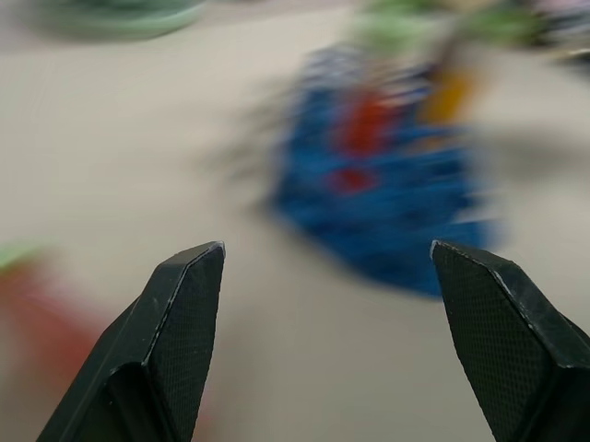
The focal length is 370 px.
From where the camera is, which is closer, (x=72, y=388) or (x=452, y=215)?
(x=72, y=388)

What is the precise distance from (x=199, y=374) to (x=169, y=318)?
21 millimetres

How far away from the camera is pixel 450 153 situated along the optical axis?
9.61 inches

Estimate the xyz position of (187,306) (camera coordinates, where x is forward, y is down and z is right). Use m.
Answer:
(0.072, 0.017, -0.021)

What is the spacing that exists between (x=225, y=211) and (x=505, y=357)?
184 millimetres

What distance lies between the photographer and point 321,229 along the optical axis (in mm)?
220

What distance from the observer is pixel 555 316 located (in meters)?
0.063

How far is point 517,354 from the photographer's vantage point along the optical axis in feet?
0.212

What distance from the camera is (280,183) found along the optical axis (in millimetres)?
243

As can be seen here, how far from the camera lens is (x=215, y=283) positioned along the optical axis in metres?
0.095

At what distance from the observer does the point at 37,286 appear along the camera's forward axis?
0.137 meters

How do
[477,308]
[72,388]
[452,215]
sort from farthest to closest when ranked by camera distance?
[452,215] > [477,308] > [72,388]

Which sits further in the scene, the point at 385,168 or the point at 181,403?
the point at 385,168

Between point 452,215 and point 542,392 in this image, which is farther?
point 452,215

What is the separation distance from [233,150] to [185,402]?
22.5cm

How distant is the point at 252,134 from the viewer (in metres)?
0.291

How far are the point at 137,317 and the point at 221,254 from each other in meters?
0.038

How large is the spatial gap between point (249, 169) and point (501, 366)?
0.216 meters

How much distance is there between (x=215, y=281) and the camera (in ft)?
0.311

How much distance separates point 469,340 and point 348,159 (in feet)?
0.521

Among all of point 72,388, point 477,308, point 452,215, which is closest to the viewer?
point 72,388

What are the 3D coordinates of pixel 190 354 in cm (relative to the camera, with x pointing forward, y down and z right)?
(7.3, 2.7, -2.1)

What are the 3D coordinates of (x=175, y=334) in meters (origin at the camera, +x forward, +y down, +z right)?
(0.066, 0.021, -0.022)
